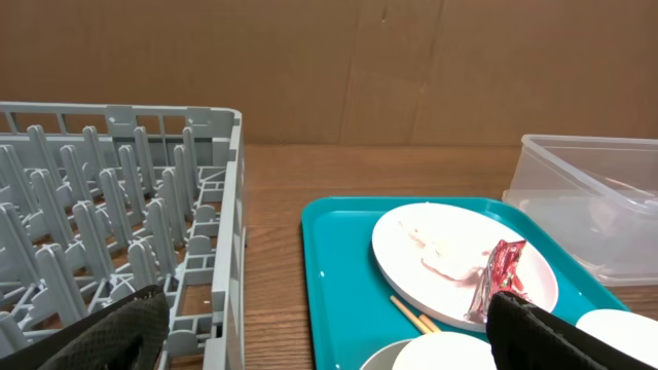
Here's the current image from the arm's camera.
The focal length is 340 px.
How much extra depth does the surface at (157, 170) have over the surface at (380, 226)? Use a full sentence. -> Depth-wise, the surface at (157, 170) exceeds the surface at (380, 226) by 62 mm.
How much extra depth does the surface at (177, 215) have over the surface at (124, 335)? Use a full sentence. -> Depth-wise, the surface at (177, 215) exceeds the surface at (124, 335) by 241 mm.
How much extra depth does the surface at (103, 44) have over the surface at (188, 273)? Use a full sentence. -> Depth-wise, the surface at (103, 44) exceeds the surface at (188, 273) by 190 mm.
Need depth of the surface at (202, 68) from the camera. Use a full sentence. -> The surface at (202, 68) appears at a camera distance of 528 mm.
Find the real distance, not the image one, between the surface at (177, 215) and the surface at (124, 335). Use a full sentence. -> Between the surface at (177, 215) and the surface at (124, 335), the distance is 260 mm.
